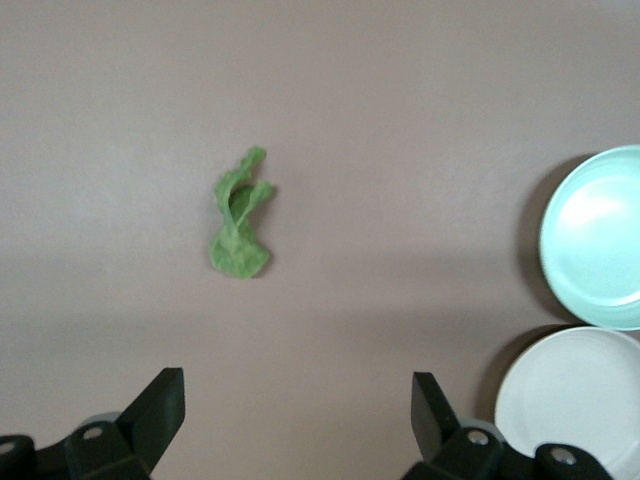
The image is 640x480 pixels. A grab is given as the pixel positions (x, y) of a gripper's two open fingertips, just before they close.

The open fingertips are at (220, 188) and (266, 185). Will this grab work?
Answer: No

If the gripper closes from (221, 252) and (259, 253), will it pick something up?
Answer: No

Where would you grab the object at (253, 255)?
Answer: [[209, 211], [269, 214]]

